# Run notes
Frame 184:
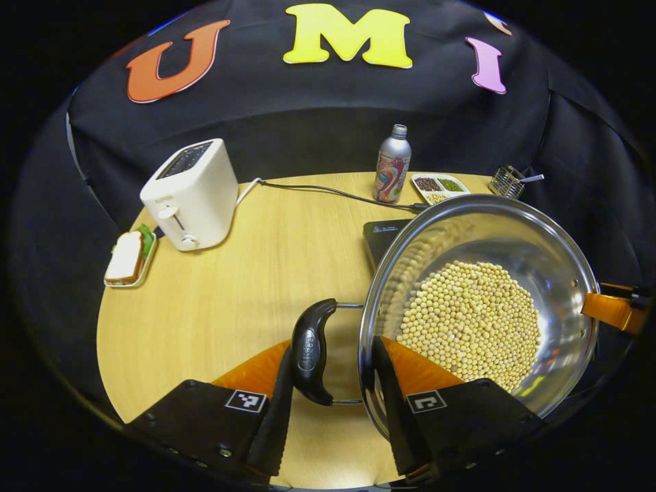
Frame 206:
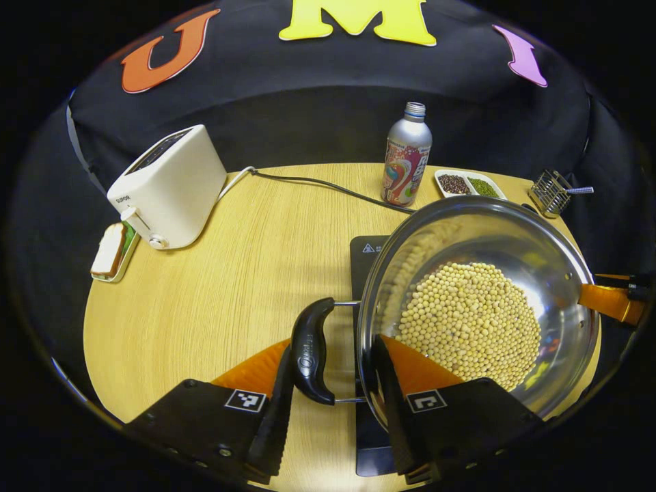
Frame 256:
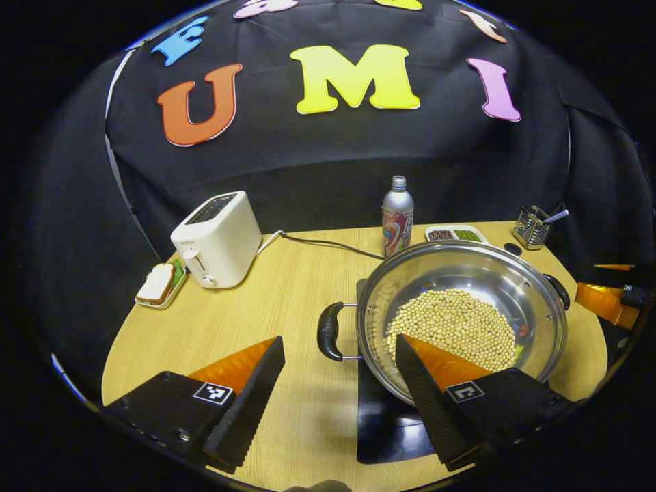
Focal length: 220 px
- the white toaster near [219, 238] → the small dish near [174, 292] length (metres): 0.212
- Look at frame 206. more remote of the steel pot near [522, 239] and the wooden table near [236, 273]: wooden table
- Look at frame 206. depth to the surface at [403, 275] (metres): 0.185
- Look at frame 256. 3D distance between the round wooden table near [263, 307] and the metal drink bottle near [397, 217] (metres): 0.330
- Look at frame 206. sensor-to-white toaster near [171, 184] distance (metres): 0.243
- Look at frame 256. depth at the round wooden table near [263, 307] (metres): 0.380
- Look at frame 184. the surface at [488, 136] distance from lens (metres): 0.434
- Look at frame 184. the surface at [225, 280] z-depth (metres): 0.247
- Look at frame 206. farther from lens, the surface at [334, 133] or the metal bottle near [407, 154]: surface at [334, 133]
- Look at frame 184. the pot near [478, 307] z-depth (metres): 0.177
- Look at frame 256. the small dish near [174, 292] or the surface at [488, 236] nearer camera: small dish near [174, 292]
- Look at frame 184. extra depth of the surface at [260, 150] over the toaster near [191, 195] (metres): 0.187
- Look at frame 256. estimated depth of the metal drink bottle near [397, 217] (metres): 0.426
